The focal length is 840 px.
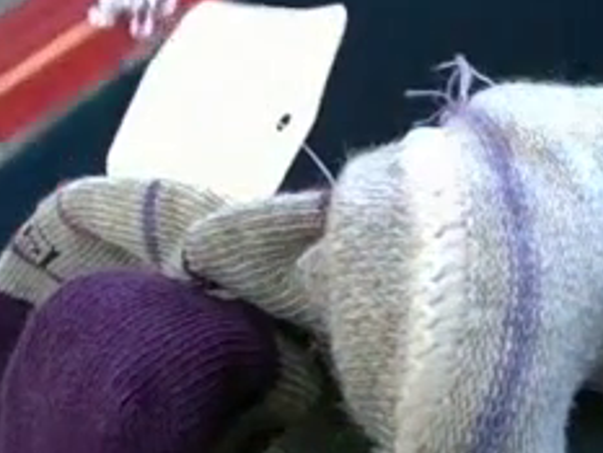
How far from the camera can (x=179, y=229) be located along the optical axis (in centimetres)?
11.8

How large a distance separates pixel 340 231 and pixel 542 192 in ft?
0.069

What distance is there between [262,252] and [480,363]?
1.51 inches

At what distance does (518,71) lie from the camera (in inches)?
10.88

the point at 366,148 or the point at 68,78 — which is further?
the point at 68,78

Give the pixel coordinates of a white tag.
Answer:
[218,94]

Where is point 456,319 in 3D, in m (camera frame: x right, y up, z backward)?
(0.014, -0.009, -0.076)

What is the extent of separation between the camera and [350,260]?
8.4 cm

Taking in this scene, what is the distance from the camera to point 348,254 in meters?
0.085

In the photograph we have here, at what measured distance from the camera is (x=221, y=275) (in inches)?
4.29

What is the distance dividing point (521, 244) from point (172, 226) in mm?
56

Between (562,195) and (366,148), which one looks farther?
(366,148)

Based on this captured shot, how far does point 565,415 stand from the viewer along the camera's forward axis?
0.075 meters

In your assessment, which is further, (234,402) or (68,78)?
(68,78)

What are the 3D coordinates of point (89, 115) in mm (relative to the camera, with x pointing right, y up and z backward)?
(-58, 30, -235)

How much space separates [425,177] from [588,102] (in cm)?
2.6

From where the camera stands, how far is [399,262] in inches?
3.20

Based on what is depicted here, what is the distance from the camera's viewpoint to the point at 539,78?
0.926ft
